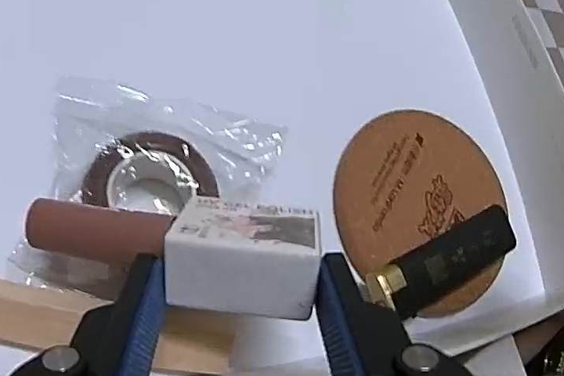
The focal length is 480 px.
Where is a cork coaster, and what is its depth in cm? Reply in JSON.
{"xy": [421, 180], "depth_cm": 20.5}
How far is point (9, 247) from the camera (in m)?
0.161
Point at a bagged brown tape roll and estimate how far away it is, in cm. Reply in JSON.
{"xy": [155, 168], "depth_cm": 15.7}
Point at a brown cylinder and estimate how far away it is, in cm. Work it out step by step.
Position in the image: (100, 233)
Edges: (94, 259), (101, 206)
Size in the image = √((101 − 94)² + (259 − 206)²) = 53 px
Actual size ≈ 1.5 cm
Depth = focal length × actual size ÷ size in the image = 480 × 1.5 ÷ 53 = 13.6 cm
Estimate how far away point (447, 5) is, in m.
0.282
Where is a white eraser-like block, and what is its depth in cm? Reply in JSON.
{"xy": [241, 260], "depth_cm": 11.1}
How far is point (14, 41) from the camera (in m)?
0.197
